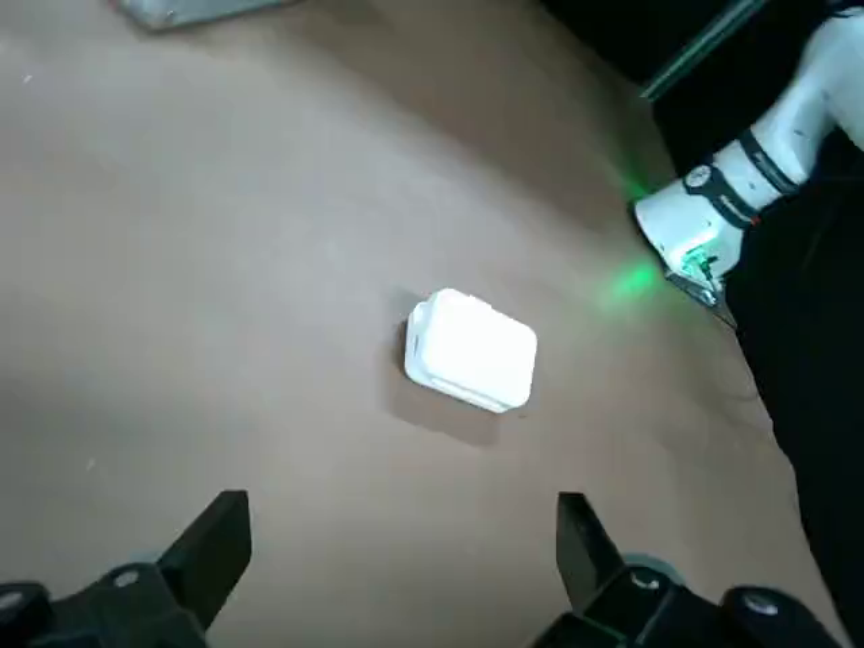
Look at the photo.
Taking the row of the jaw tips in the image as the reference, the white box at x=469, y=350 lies above it.
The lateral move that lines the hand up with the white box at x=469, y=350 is 3.1 cm to the right.
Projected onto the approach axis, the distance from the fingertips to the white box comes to 26.4 cm.
